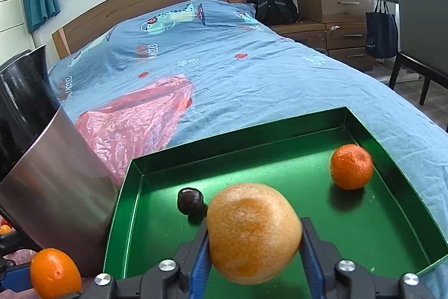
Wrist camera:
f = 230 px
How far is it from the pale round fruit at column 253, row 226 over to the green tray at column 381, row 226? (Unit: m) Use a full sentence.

Measured point to point, the pale round fruit at column 253, row 226 and the green tray at column 381, row 226 are 0.154 m apart.

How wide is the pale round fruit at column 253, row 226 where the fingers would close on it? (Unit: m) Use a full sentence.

Measured across, the pale round fruit at column 253, row 226 comes to 0.042 m.

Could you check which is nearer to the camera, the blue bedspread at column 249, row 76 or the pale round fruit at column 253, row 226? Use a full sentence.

Of the pale round fruit at column 253, row 226 and the blue bedspread at column 249, row 76, the one nearer the lens is the pale round fruit.

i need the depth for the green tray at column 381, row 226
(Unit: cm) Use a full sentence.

Measured from the camera, the green tray at column 381, row 226 is 18.2 cm away.

